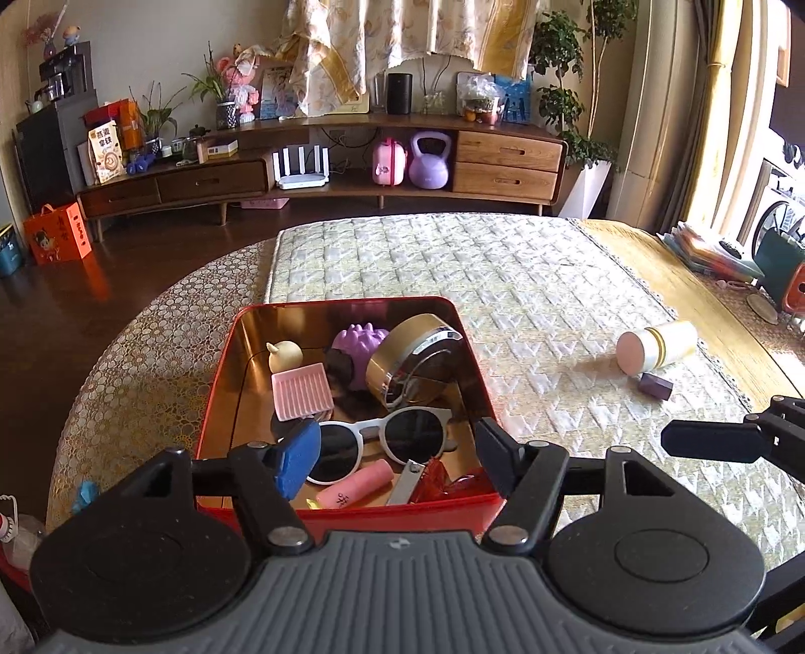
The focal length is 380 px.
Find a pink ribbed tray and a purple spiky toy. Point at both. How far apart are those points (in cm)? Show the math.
Pink ribbed tray: at (303, 394), depth ~ 27.1 cm
Purple spiky toy: at (358, 341), depth ~ 27.8 cm
Difference in the image plane ~ 5.7 cm
Depth difference = 27.8 - 27.1 = 0.7 cm
Straight-line distance = sqrt(difference in the image plane**2 + depth difference**2) = sqrt(5.7**2 + 0.7**2) = 5.7 cm
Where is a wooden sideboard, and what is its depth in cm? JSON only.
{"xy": [509, 162], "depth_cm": 151.6}
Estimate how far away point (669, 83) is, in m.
1.107
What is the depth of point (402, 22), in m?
1.257
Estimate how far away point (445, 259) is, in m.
0.489
